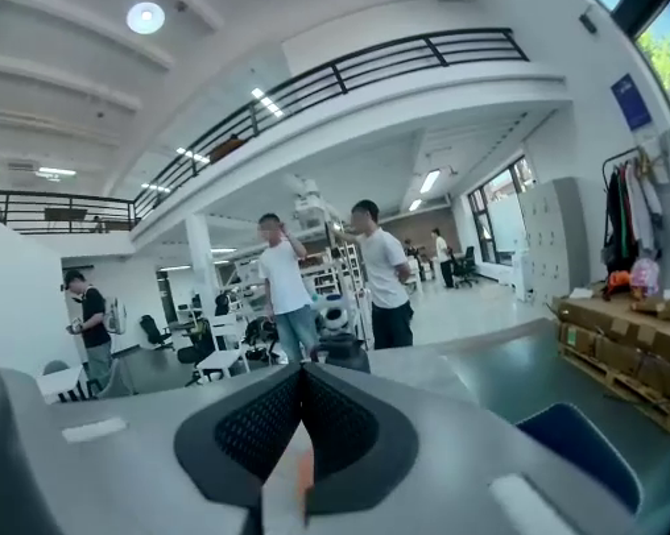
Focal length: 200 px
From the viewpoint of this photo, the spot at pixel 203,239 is 264 cm away.
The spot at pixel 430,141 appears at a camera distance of 258 cm.
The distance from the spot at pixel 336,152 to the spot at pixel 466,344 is 274 cm.
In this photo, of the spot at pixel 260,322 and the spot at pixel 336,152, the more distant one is the spot at pixel 260,322.
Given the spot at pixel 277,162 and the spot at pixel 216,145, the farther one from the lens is the spot at pixel 216,145.
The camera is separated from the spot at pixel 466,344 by 223 cm.
